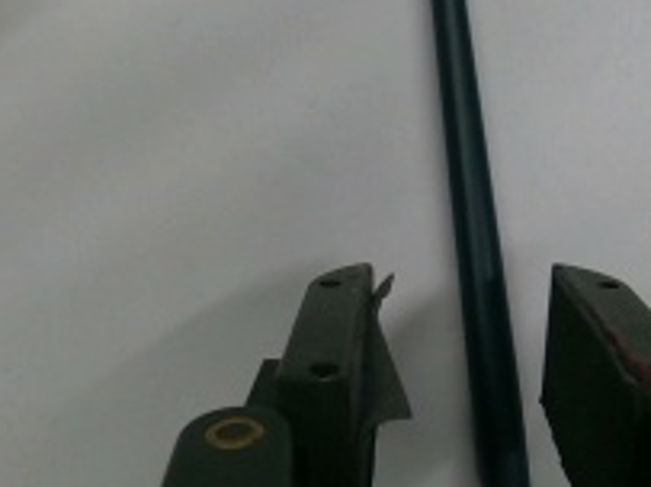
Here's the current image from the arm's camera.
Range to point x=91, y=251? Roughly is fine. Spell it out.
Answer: five inches
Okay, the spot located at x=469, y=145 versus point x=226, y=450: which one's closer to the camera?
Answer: point x=226, y=450
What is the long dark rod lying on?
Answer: A plain white surface
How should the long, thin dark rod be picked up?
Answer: Gently, across its narrow width
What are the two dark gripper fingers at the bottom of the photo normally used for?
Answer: They are used to grasp and hold objects.
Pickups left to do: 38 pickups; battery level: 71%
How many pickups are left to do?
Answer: 38 pickups
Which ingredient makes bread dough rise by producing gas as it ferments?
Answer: Yeast
